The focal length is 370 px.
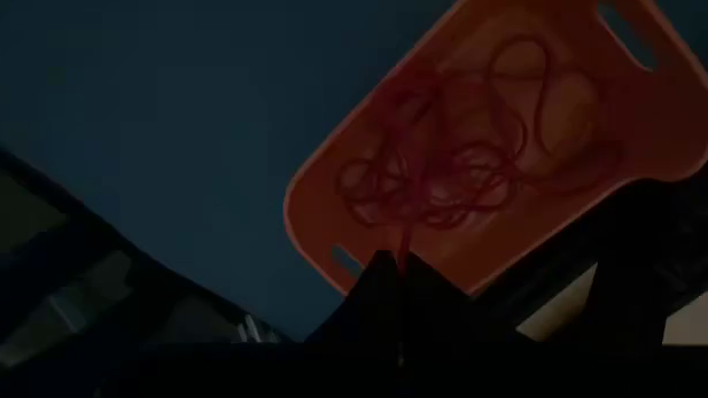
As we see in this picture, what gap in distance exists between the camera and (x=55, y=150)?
0.235m

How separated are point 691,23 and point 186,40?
244 millimetres

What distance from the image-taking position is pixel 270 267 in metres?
0.244

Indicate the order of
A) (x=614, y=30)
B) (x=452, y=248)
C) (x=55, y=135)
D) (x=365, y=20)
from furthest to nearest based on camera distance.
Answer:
(x=55, y=135), (x=452, y=248), (x=365, y=20), (x=614, y=30)

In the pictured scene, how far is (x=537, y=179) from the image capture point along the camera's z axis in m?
0.187

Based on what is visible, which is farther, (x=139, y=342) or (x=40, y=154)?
(x=139, y=342)

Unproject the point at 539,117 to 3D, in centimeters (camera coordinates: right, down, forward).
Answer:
(9.1, -4.0, 17.9)

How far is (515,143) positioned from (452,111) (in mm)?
36

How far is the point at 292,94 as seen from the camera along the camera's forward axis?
0.202 metres

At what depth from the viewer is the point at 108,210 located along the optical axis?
0.245 metres

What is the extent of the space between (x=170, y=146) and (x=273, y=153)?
0.063 meters

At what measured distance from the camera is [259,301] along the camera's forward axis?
0.837 feet

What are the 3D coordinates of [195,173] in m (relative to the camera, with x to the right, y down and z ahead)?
(-0.095, -0.015, 0.227)

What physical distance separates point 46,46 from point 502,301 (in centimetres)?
28.7

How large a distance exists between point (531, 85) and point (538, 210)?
0.197 feet

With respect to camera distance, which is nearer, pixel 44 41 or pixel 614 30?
pixel 614 30

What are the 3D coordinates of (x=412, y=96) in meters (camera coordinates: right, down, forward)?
(0.029, -0.050, 0.185)

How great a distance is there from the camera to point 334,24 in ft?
0.613

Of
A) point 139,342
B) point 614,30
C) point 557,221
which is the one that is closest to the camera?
point 614,30

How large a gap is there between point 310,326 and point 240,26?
0.622 feet

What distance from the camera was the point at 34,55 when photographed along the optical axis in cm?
21.5

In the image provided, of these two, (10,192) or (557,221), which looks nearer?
(557,221)

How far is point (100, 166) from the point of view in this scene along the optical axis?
0.234 metres
